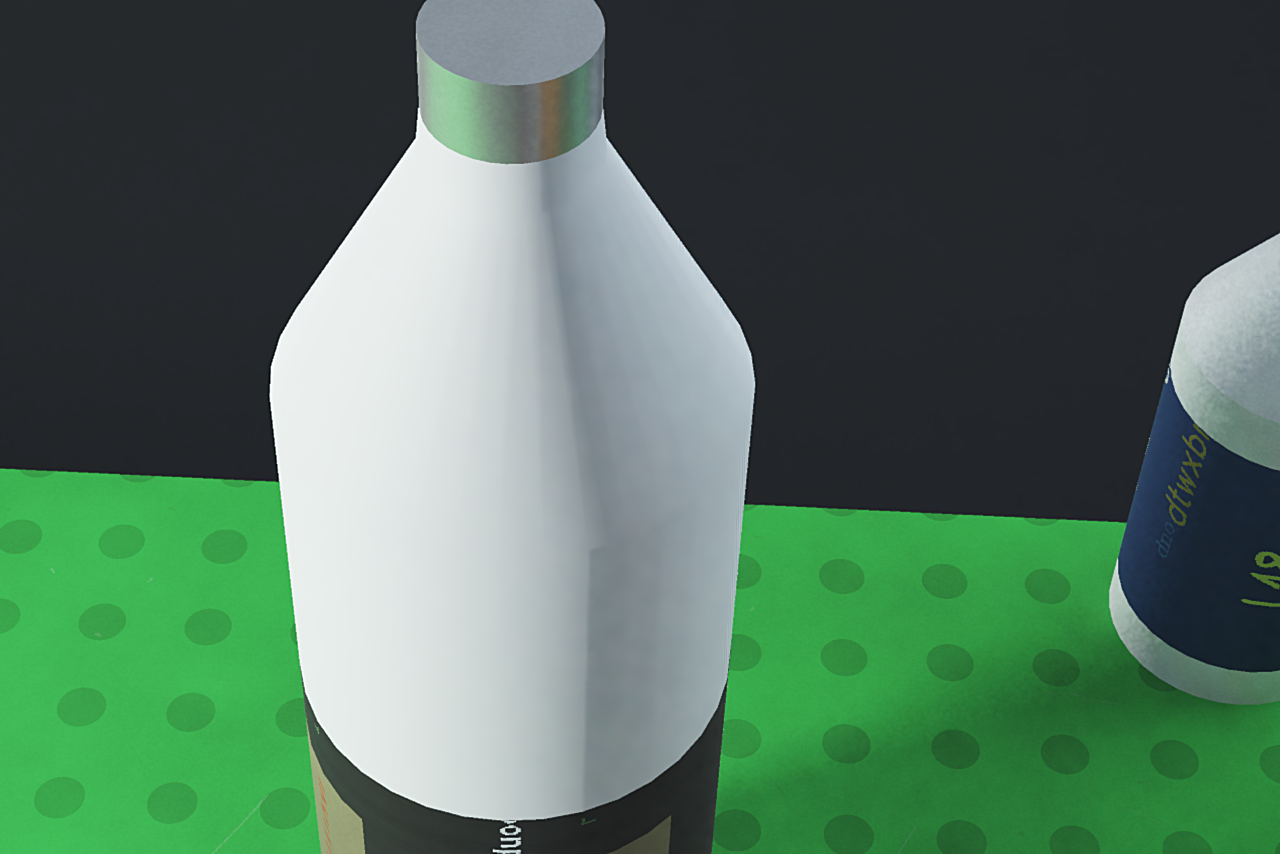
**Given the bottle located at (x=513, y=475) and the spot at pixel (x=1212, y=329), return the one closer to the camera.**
The bottle located at (x=513, y=475)

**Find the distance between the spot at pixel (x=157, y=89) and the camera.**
6.5 ft

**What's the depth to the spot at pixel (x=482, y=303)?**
1.3 ft

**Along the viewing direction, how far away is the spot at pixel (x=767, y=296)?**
6.0 ft

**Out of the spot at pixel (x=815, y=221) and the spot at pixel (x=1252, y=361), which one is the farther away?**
The spot at pixel (x=815, y=221)

